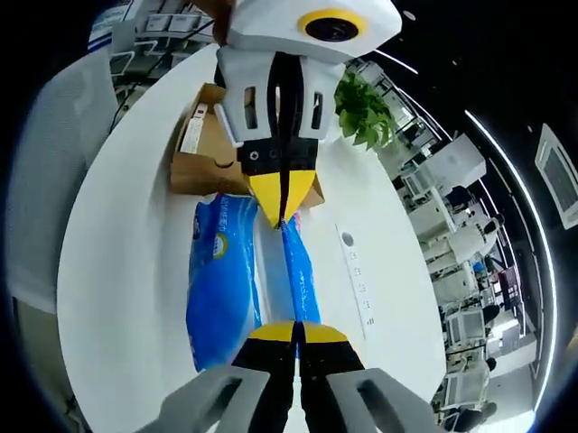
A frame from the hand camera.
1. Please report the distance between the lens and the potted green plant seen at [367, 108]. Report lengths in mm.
512 mm
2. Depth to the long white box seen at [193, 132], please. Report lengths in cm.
26.3 cm
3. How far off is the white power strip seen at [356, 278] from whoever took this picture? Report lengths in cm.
42.8 cm
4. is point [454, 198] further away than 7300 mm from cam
no
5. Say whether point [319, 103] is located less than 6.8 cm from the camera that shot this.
no
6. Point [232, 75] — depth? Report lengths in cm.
7.1 cm
